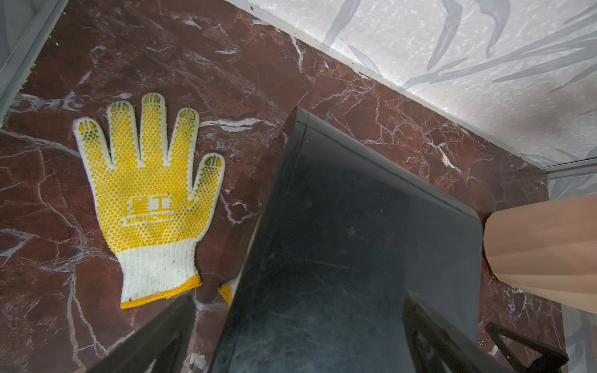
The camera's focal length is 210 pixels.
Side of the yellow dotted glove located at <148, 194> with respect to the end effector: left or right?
Left.
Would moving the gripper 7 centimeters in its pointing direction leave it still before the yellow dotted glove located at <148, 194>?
Yep.
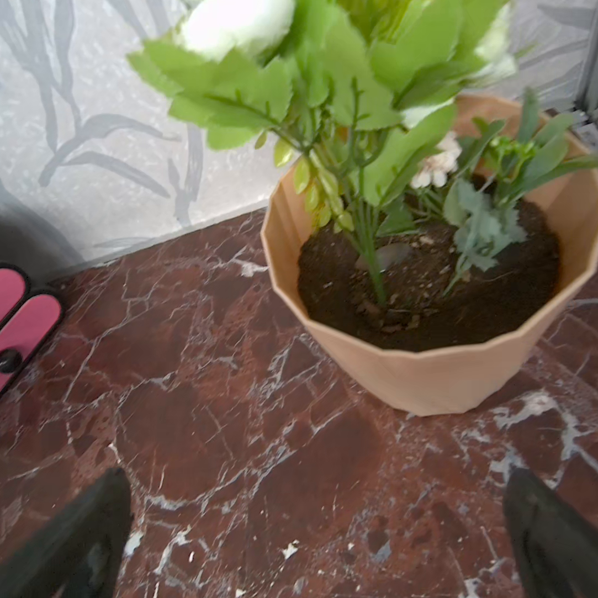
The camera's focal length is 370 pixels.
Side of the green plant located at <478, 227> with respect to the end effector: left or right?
Right.
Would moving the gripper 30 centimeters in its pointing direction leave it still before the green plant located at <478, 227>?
Nope.
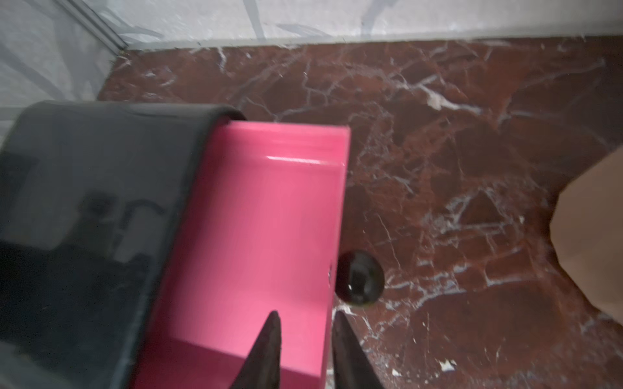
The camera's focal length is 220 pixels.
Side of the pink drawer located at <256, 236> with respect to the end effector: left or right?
Left.
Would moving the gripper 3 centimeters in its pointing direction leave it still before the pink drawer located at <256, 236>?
Yep.
